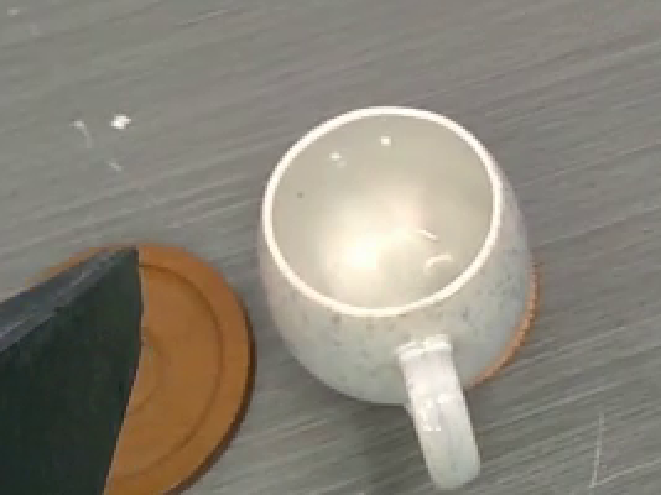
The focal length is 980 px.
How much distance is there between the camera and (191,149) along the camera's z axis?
1.471 ft

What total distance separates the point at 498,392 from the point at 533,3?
19.3 cm

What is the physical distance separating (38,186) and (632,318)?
0.27m

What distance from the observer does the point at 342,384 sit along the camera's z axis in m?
0.33

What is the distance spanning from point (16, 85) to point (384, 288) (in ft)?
0.77

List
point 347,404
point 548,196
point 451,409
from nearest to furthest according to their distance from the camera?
1. point 451,409
2. point 347,404
3. point 548,196

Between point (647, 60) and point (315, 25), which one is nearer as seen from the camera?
point (647, 60)

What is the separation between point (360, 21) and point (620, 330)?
0.20m

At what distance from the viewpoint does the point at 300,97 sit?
45.2 centimetres

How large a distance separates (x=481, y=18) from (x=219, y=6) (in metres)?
0.13

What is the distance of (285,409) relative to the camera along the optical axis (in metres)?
0.39

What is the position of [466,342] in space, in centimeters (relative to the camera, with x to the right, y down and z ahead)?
(4.4, 3.0, 31.2)

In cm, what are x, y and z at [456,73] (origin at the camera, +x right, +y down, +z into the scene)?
(5.9, -8.1, 44.4)

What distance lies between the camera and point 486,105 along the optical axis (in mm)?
434

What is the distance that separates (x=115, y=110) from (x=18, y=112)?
0.155 ft

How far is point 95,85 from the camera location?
47.4 centimetres

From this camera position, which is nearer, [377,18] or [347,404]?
[347,404]

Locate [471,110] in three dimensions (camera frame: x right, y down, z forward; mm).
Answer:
(64, -62, 434)

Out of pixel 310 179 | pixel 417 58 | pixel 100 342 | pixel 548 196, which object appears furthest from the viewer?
pixel 417 58

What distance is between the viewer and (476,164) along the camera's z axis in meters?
0.32

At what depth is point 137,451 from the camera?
1.252 feet

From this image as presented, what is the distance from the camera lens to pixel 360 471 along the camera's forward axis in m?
0.37

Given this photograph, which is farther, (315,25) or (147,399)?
(315,25)
